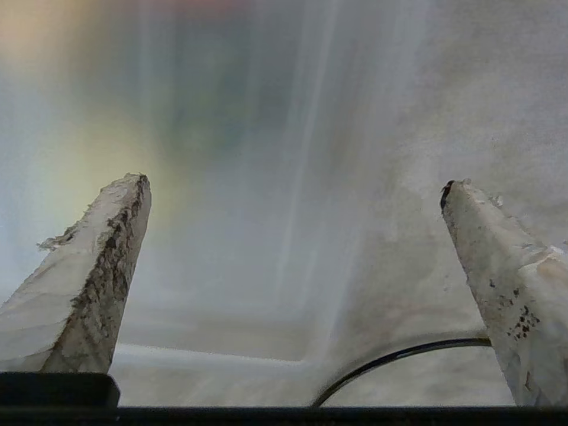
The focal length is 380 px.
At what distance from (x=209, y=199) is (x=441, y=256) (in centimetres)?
15.8

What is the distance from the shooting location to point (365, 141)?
21.5 centimetres

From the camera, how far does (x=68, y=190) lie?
0.212 m

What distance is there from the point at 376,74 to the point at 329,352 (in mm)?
206

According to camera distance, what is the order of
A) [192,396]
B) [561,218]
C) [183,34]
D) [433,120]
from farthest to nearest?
[192,396], [561,218], [433,120], [183,34]

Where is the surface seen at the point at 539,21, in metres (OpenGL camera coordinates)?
(0.123, 0.093, -0.190)

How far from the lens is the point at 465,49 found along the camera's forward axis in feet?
0.638

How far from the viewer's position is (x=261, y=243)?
24.2 cm

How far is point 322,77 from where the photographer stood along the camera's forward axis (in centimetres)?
19.5

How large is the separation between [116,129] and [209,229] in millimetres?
78

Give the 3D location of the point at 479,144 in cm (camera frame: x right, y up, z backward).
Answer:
(11.0, 3.9, -22.1)

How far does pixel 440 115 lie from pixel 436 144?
1.7 cm

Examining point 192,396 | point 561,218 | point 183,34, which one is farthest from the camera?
point 192,396

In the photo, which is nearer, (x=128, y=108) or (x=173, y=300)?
(x=128, y=108)

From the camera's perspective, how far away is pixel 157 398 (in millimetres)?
308

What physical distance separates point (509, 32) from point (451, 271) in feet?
0.488

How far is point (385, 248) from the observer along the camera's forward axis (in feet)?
0.830

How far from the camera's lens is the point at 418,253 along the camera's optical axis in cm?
25.7

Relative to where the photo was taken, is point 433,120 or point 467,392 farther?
point 467,392

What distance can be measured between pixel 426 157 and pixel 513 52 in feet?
0.213

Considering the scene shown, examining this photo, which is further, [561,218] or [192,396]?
[192,396]

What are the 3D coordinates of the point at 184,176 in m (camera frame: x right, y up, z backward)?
(-0.057, 0.021, -0.215)

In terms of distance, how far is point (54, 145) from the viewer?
199 mm
